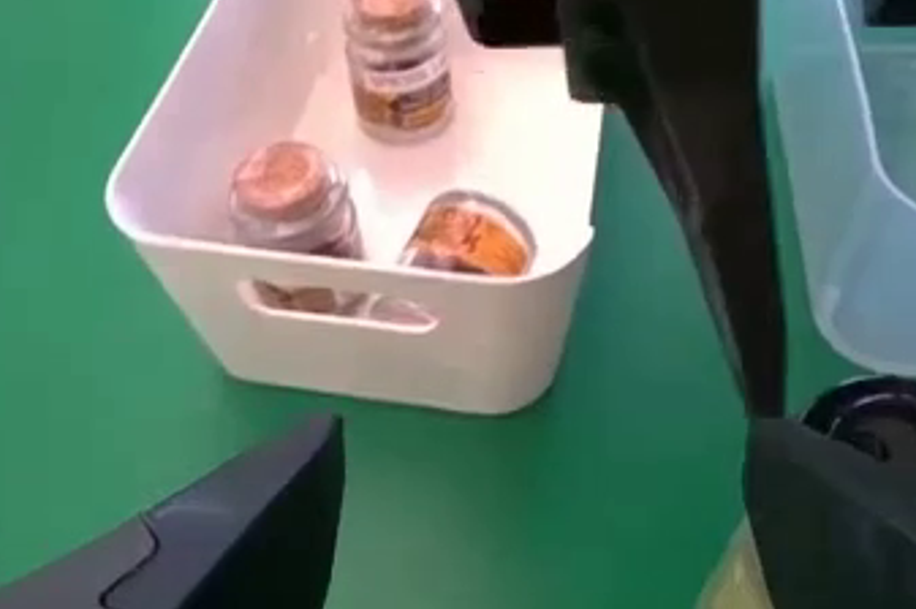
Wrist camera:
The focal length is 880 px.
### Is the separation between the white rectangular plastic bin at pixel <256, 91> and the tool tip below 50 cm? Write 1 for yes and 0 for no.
1

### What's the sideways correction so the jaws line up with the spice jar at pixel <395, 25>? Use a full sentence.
Taken left-right from the claw, the spice jar at pixel <395, 25> is located 3.1 cm left.

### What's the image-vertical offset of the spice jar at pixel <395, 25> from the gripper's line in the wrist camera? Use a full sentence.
For the arm to point straight at the spice jar at pixel <395, 25>, its up/down shift in the gripper's own frame is 4.2 cm up.

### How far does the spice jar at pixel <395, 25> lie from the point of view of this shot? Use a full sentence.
The range from the camera to the spice jar at pixel <395, 25> is 32.9 cm.

